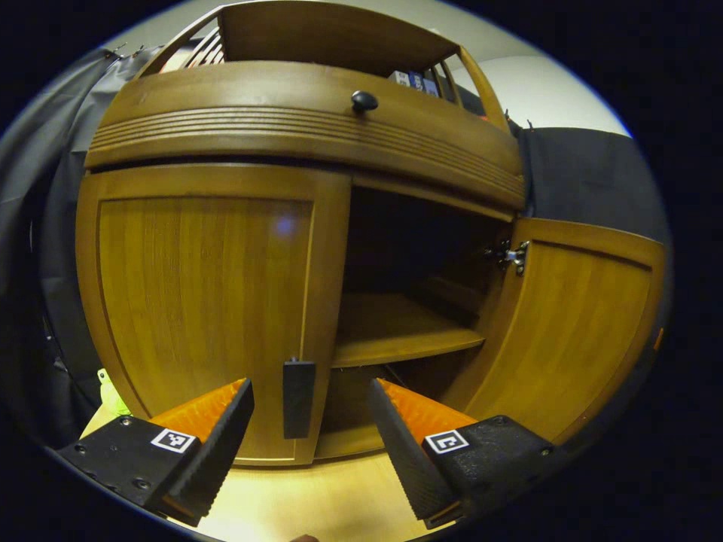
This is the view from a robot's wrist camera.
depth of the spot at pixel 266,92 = 0.147 metres
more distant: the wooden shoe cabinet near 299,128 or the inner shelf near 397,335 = the inner shelf
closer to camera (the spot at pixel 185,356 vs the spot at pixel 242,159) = the spot at pixel 242,159
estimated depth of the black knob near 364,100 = 0.173 metres
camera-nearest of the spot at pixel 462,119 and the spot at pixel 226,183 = the spot at pixel 226,183
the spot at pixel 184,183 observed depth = 0.148 metres
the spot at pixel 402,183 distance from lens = 0.228 metres
